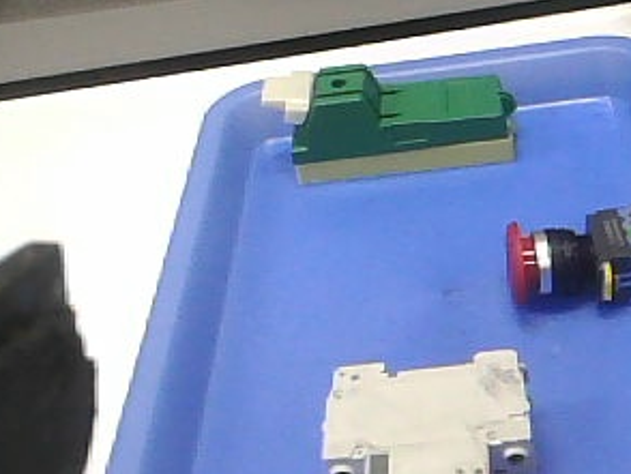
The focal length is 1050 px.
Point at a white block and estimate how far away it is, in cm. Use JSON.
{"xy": [428, 438], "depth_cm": 37.9}
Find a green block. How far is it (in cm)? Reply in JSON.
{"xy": [400, 127], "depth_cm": 55.2}
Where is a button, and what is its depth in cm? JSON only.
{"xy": [593, 258], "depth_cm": 46.3}
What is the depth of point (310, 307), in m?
0.493
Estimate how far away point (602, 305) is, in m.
0.469
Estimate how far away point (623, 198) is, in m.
0.527
